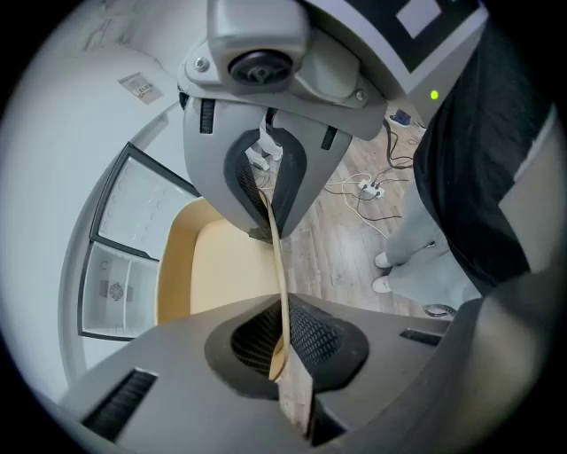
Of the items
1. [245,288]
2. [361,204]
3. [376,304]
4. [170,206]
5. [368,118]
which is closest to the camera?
[368,118]

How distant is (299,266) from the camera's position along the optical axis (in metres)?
1.132

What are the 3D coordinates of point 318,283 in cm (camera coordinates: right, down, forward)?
(27.4, 45.2, 100.5)

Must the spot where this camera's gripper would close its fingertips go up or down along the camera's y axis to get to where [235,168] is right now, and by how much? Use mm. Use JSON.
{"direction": "up", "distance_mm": 97}

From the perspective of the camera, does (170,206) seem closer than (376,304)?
Yes

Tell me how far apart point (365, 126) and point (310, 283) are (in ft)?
3.637

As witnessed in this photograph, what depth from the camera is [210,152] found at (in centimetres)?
7.7

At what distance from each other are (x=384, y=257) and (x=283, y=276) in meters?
0.955

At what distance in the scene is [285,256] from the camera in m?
1.224

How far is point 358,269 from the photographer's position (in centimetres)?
90.8

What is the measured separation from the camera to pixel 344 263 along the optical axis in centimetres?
97.1

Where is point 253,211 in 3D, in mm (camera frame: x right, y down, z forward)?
(-26, -13, 111)

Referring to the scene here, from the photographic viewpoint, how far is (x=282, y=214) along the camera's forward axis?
0.386ft

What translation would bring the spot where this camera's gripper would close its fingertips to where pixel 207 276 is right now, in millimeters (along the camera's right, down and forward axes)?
(-100, 6, 32)

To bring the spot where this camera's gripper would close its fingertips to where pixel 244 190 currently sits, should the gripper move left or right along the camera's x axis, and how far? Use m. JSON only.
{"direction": "left", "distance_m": 0.039}

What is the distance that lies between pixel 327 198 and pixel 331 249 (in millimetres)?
502

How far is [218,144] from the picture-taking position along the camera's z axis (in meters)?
0.075

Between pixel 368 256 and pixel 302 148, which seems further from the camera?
pixel 368 256

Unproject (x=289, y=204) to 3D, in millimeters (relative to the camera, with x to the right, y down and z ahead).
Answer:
(4, -19, 113)

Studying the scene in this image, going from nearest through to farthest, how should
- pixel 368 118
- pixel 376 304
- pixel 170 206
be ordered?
pixel 368 118 → pixel 170 206 → pixel 376 304

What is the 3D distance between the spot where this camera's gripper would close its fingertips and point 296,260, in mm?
1086

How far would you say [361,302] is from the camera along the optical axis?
81.1cm

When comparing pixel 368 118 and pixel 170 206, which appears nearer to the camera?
pixel 368 118

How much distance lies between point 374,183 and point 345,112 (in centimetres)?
129.7

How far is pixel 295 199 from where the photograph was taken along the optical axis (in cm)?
11.2

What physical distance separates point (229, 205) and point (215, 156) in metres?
0.039

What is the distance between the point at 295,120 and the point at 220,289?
17.1 cm
